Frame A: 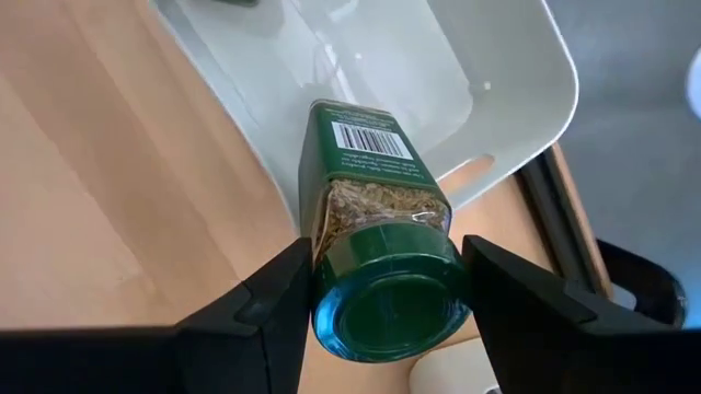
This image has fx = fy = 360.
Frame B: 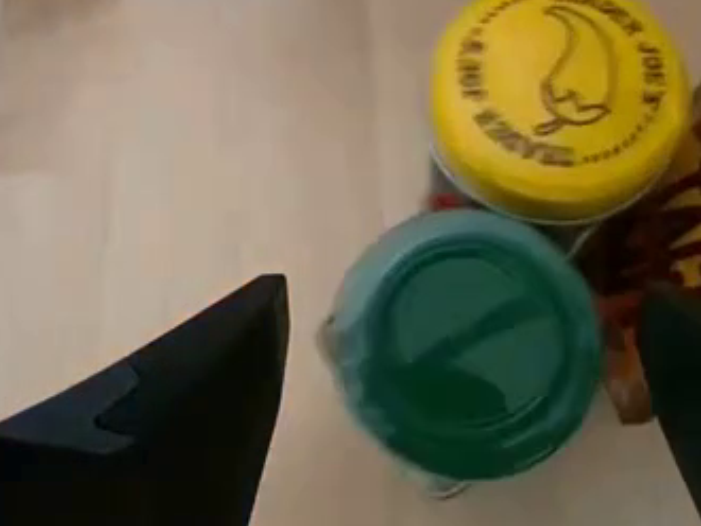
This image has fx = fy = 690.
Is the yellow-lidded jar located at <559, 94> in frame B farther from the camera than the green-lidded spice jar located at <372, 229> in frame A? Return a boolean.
True
